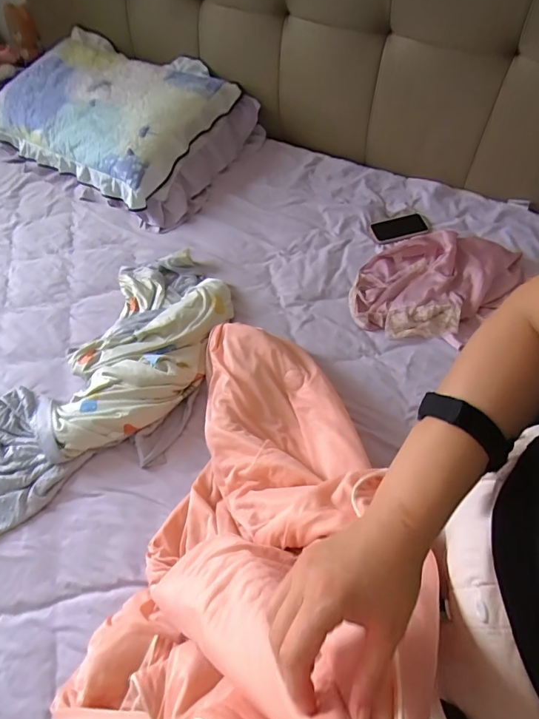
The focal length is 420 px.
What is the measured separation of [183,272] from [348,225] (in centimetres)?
46.9

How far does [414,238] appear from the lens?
1089 millimetres

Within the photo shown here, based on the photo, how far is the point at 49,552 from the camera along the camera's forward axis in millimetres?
775

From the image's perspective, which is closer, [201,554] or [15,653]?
[201,554]

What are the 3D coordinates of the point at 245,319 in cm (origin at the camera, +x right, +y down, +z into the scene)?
(-5.7, -9.6, 100.4)

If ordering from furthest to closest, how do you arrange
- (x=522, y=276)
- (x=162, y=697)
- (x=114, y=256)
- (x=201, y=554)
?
(x=114, y=256), (x=522, y=276), (x=201, y=554), (x=162, y=697)

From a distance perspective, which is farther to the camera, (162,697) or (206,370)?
(206,370)

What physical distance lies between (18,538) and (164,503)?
27.5 cm

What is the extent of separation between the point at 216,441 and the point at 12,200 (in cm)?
106.6

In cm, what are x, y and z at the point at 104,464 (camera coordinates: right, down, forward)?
(-33.3, 21.2, 84.9)

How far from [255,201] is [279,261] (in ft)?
0.782

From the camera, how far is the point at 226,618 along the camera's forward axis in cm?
43.2

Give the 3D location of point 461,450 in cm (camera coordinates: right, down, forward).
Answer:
(14.5, 6.8, 31.6)

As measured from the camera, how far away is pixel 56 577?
75.5cm

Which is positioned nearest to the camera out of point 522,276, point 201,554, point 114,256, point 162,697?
point 162,697

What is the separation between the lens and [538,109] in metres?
1.053

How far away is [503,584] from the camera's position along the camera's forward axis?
1.153 feet

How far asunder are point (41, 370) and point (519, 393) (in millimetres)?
964

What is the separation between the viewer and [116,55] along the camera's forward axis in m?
1.325

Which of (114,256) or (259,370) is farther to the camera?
(114,256)

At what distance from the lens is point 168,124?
1.152 metres

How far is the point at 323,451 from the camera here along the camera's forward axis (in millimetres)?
722

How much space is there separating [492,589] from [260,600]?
221 millimetres
